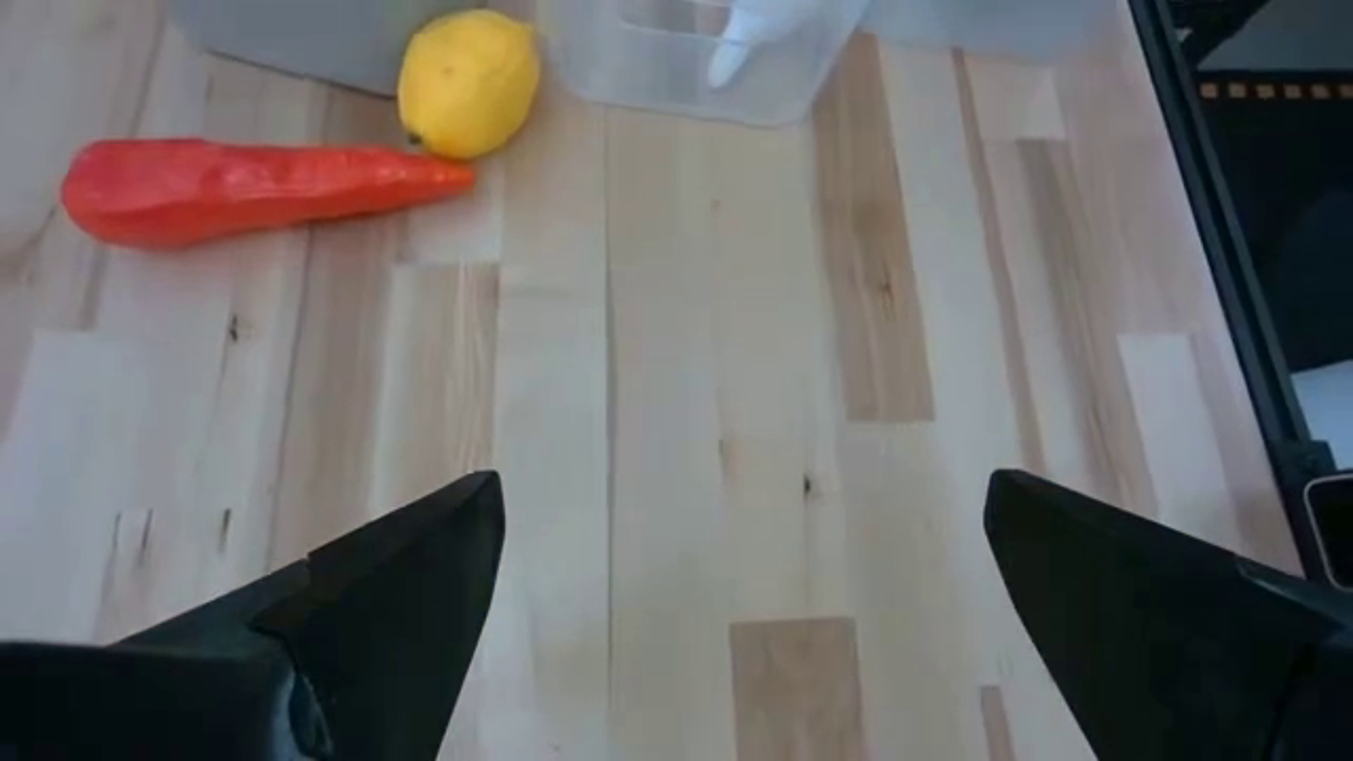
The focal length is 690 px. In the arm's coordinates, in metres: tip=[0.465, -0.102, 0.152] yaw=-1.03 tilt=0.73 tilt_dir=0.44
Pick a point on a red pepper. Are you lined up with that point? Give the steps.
Red pepper: at (157, 193)
Spot straight below the gripper: (675, 591)
Offset right in the picture: about -0.194 m
Offset up in the picture: about 0.135 m
Picture right, in the arm's axes = (cos(yaw), sin(yaw)) = (cos(-1.03), sin(-1.03)) = (0.515, -0.857)
Picture up, in the arm's axes = (-sin(yaw), cos(yaw)) = (0.857, 0.515)
Move = offset right * picture right + offset up * picture up = -0.194 * (0.515, -0.857) + 0.135 * (0.857, 0.515) = (0.016, 0.236) m
Goal = tip + move = (0.465, -0.102) + (0.016, 0.236) = (0.481, 0.134) m
Length of the move = sqrt(0.016^2 + 0.236^2) = 0.237 m
Lined up (within 0.02 m)? 0.237 >= 0.02, so no
